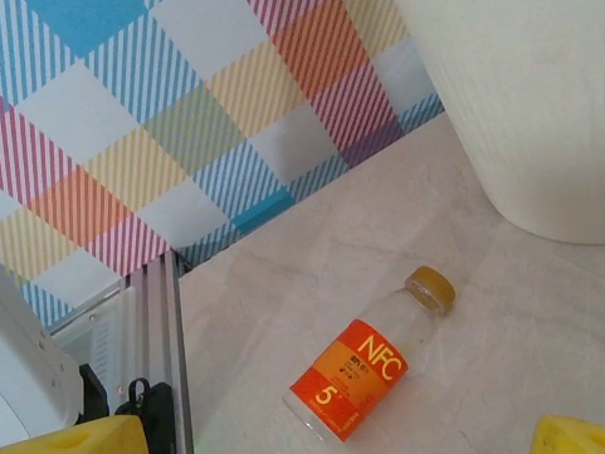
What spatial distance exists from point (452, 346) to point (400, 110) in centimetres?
35.5

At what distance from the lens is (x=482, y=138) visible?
1.160ft

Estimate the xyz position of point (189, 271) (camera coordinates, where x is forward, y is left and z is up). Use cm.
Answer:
(68.7, 15.5, -6.1)

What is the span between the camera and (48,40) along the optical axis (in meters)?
0.505

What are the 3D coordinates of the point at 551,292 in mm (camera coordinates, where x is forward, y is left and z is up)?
(373, -195, -51)

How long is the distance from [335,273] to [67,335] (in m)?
0.409

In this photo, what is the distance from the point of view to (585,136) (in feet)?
0.962

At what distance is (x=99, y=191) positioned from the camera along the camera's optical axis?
614 millimetres

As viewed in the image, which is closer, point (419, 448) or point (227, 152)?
point (419, 448)

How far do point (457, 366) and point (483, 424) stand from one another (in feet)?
0.164

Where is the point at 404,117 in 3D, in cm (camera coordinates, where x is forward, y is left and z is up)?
(65.1, -13.4, 14.3)

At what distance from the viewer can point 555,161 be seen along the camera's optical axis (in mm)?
321

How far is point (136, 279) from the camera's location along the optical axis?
68.3 cm

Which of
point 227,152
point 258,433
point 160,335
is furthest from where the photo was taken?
point 227,152

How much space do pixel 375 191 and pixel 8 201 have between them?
426mm

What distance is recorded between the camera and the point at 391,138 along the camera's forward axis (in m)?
0.667

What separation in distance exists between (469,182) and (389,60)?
20.0cm

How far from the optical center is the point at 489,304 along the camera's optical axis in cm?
39.4

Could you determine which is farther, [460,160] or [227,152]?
[227,152]

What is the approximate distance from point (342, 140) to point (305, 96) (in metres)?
0.081

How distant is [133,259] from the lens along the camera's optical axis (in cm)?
68.6

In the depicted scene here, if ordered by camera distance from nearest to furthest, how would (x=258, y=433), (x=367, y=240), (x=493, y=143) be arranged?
1. (x=493, y=143)
2. (x=258, y=433)
3. (x=367, y=240)

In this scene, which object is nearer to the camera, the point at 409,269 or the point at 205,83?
the point at 409,269
